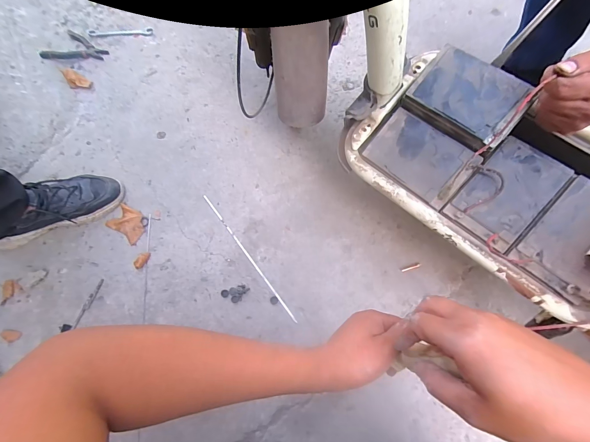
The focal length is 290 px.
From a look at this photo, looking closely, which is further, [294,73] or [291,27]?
[294,73]

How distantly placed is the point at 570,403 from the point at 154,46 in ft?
3.571

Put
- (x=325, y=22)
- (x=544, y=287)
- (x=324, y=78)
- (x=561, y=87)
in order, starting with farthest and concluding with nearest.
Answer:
(x=324, y=78) → (x=325, y=22) → (x=544, y=287) → (x=561, y=87)

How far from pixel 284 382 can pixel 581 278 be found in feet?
1.317

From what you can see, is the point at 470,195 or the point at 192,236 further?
the point at 192,236

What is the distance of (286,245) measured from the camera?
2.057 ft

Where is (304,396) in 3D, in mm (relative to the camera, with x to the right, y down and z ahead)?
(18, 312, 520)

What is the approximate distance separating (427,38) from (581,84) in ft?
2.143

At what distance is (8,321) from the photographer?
23.12 inches

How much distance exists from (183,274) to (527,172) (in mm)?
626

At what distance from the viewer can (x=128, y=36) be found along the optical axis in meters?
0.874

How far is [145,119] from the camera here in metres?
0.763

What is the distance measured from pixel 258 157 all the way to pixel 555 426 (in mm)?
660

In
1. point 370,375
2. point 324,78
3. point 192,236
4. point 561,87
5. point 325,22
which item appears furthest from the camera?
point 192,236

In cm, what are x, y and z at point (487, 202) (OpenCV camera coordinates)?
(27.2, -2.6, 41.2)

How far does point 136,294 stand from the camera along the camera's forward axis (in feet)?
1.989

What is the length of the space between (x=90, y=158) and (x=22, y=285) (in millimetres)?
321

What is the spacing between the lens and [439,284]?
0.593m

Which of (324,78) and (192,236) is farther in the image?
(192,236)

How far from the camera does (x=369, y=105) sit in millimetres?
469

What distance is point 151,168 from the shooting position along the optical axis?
0.719 m

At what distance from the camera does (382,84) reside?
429 mm

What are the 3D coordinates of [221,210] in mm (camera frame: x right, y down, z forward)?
(-167, -24, 669)
